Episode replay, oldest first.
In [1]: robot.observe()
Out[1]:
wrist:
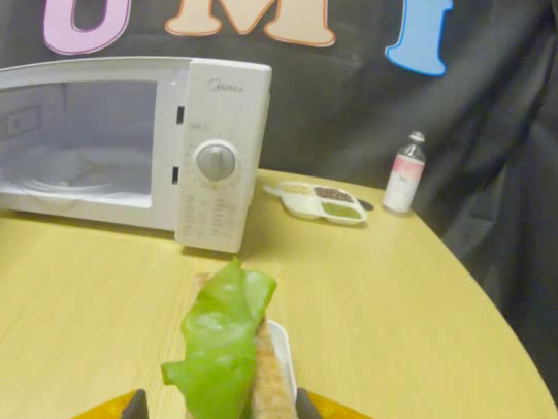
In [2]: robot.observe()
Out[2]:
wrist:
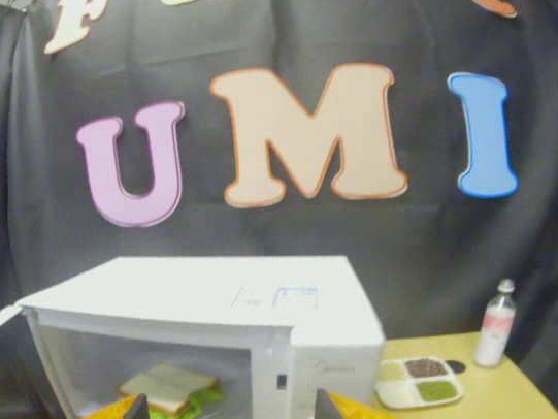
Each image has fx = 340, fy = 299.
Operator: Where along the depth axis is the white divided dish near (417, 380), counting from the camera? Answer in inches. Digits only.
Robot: 18.9
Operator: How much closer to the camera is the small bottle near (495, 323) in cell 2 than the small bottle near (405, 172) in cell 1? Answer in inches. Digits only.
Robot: 5.6
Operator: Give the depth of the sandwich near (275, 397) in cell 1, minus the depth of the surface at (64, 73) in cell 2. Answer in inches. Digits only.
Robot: -21.8
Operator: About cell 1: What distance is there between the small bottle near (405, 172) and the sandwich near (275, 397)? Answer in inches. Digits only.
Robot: 23.7
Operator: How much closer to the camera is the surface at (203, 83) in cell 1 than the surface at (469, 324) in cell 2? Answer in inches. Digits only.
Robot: 13.2
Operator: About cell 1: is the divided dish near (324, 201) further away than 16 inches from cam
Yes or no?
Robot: Yes
